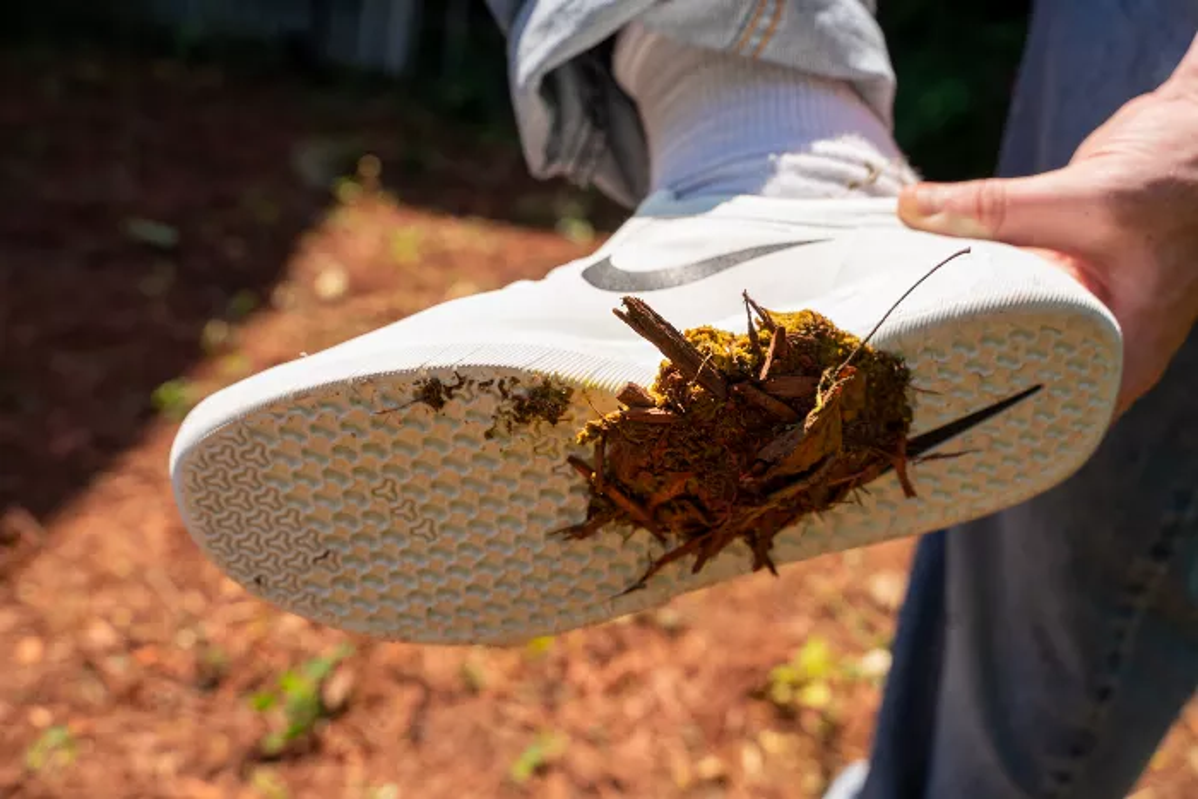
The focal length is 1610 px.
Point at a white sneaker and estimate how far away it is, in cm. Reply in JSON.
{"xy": [507, 483], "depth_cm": 45.7}
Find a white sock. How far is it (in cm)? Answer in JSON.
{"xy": [752, 125], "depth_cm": 52.2}
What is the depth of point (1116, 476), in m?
0.555
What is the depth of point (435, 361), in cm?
43.1
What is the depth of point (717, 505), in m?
0.450
